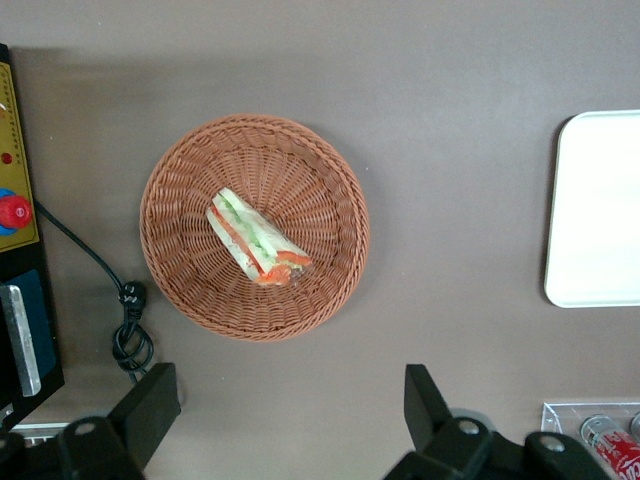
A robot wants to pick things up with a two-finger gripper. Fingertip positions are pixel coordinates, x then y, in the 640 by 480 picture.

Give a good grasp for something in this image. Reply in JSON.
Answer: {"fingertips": [[110, 332], [156, 331]]}

